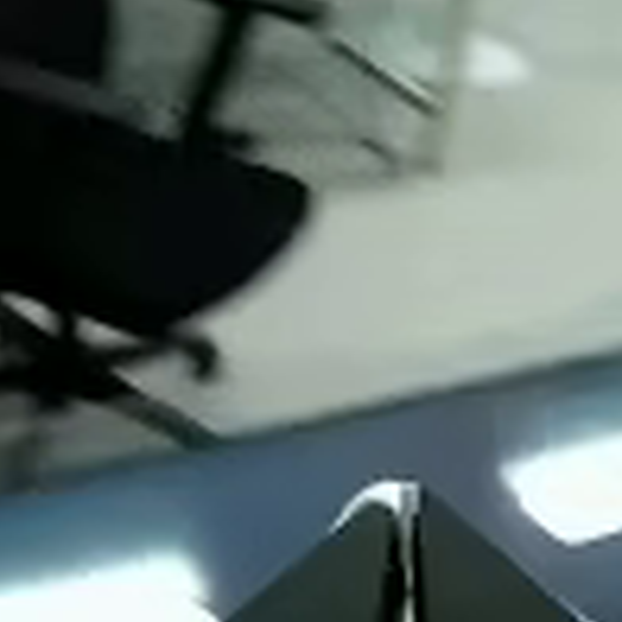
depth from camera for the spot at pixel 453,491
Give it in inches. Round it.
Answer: 48
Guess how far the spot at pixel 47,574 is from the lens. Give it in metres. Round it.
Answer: 1.08
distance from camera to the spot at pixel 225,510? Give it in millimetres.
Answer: 1163
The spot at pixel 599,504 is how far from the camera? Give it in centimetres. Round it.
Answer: 122
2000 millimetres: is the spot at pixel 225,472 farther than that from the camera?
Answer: no
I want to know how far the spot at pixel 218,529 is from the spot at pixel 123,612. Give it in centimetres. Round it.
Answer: 12
